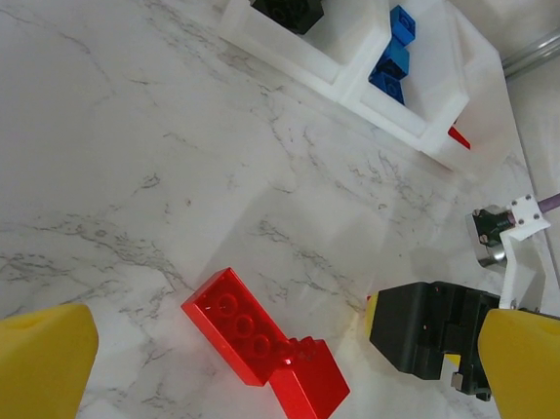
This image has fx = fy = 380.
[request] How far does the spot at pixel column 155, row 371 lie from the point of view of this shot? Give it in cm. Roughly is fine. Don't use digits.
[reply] Twenty-one centimetres
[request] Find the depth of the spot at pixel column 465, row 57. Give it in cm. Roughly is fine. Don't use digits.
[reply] Forty-nine centimetres
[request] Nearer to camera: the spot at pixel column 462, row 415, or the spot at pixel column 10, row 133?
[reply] The spot at pixel column 10, row 133
